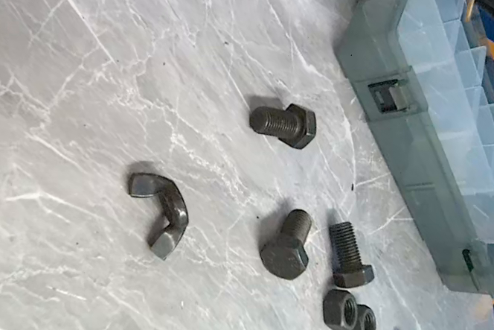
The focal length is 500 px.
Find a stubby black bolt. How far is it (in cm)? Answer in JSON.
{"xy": [290, 124], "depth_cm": 30.2}
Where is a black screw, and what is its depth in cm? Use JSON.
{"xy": [285, 257], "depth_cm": 28.6}
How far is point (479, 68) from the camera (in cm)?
50.4
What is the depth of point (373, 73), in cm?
38.7
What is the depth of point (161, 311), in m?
0.233
